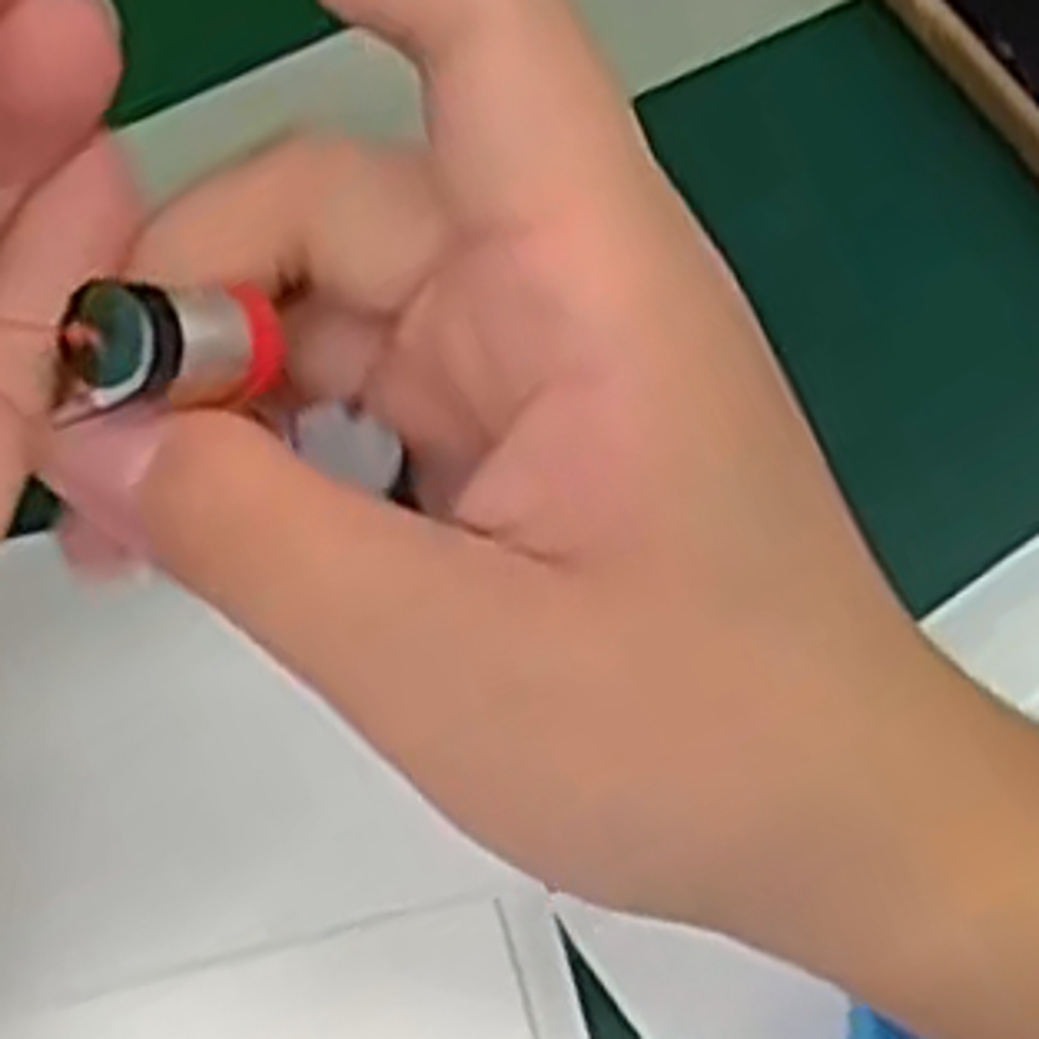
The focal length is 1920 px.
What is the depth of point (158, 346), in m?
0.229
